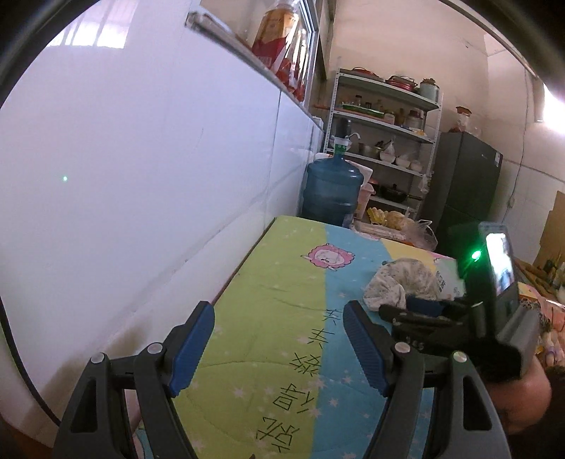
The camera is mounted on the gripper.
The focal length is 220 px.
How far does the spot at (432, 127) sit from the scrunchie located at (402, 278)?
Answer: 221.1 cm
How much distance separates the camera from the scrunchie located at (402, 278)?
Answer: 24.5 cm
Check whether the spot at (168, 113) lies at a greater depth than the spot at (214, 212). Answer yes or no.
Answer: no
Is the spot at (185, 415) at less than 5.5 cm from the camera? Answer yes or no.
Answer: no
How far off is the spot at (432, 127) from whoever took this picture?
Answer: 150.9 cm
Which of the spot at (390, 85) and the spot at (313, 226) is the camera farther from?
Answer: the spot at (390, 85)
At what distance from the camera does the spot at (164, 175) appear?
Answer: 11.7 cm
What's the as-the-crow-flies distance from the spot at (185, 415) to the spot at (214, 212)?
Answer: 18.1 cm
